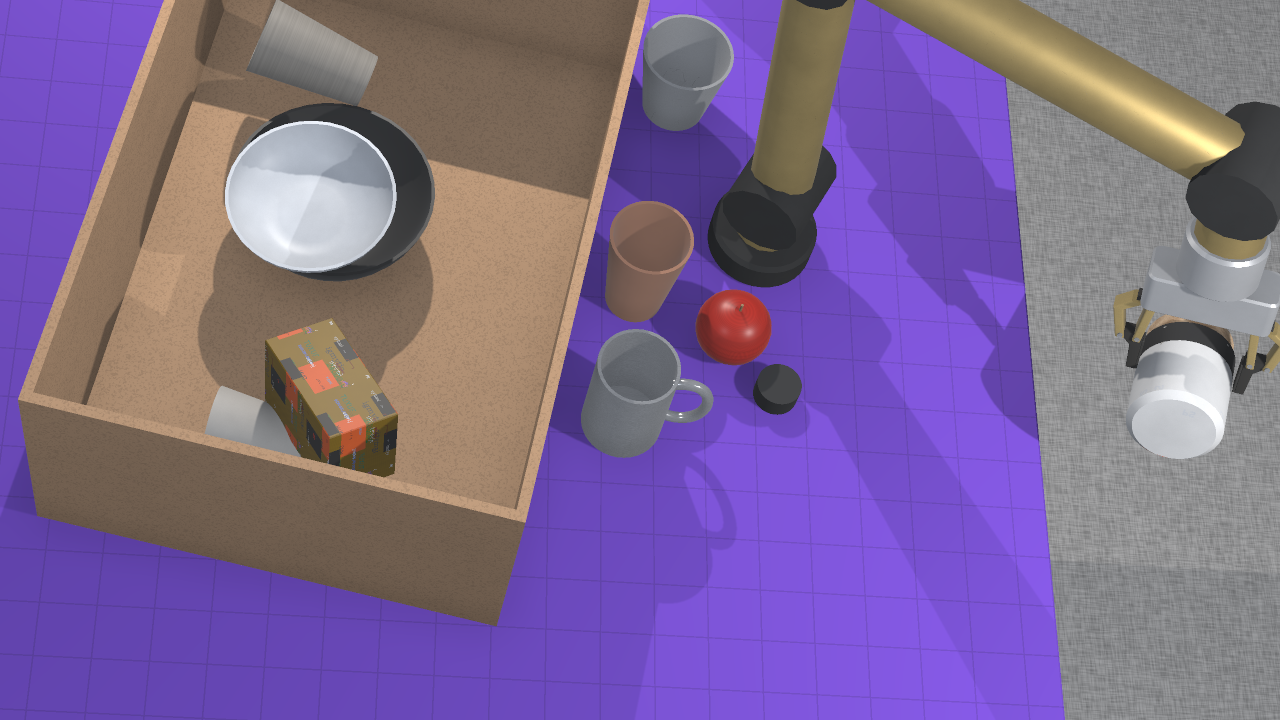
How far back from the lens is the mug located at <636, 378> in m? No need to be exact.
2.1
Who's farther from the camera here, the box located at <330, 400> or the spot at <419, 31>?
spot at <419, 31>
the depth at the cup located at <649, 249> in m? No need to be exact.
2.2
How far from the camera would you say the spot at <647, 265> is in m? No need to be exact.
2.2
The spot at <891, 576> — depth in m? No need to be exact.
2.1
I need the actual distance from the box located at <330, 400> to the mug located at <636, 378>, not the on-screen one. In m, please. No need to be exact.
0.3
